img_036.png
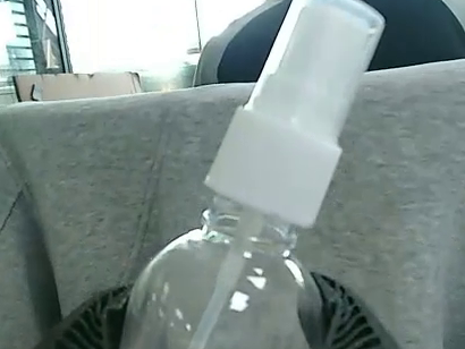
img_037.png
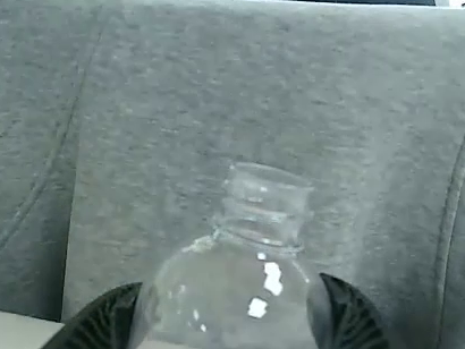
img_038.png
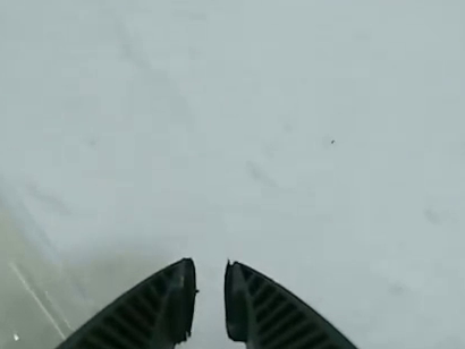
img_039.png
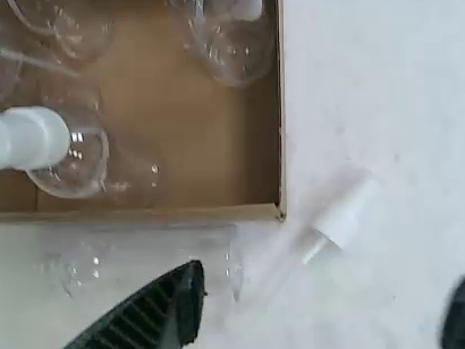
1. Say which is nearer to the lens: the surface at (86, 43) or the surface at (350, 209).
the surface at (350, 209)
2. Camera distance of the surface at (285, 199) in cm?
25cm
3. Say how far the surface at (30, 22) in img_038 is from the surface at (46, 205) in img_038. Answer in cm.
5cm
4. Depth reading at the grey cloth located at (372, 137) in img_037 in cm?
24cm
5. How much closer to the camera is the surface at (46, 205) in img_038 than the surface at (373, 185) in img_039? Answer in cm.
13cm
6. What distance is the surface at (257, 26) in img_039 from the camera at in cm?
30cm
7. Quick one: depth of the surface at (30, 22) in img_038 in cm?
15cm
